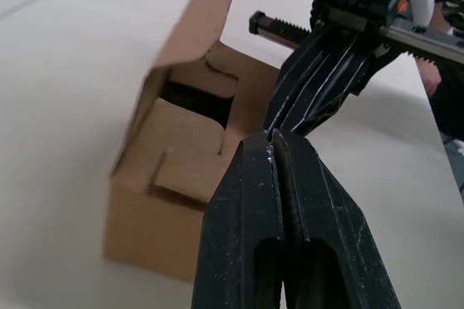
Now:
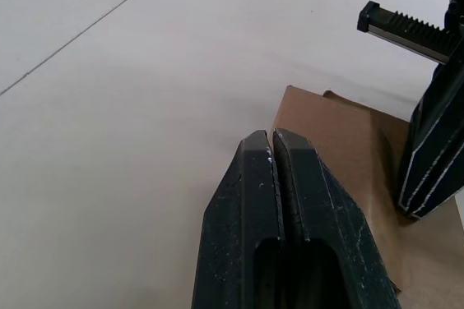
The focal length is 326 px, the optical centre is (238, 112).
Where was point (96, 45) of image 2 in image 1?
[53, 16]
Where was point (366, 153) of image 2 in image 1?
[237, 97]
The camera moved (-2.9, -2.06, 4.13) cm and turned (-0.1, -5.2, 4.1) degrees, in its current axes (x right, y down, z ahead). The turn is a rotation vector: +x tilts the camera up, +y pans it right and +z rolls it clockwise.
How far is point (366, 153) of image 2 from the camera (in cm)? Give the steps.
Match in image 1: (237, 97)
Lens distortion: small
Without the rotation = (237, 97) rotated by (0.1, 5.2, -4.1) degrees = (266, 95)
Shift in x = 266 - 366 = -100 px
Pixels from centre = 266 - 238 = 28 px
Depth = (focal length × move right - pixels from centre × move ahead) / shift = (326 × (-2.9) - 28 × 4.13) / (-100) = (-945.4 - 115.64) / (-100) = -1061.04 / (-100) = 10.6 cm
